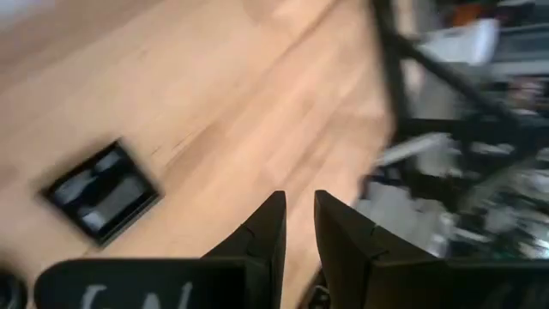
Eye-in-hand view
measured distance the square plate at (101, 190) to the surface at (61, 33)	109 millimeters.
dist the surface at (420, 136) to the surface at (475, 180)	252 millimeters.
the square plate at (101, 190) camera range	204 millimeters.
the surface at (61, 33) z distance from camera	180 millimeters.
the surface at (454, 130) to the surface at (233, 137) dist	505 millimeters.
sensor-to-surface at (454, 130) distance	579 millimeters.
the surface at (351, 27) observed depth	449 millimeters.
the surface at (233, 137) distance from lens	298 millimeters.
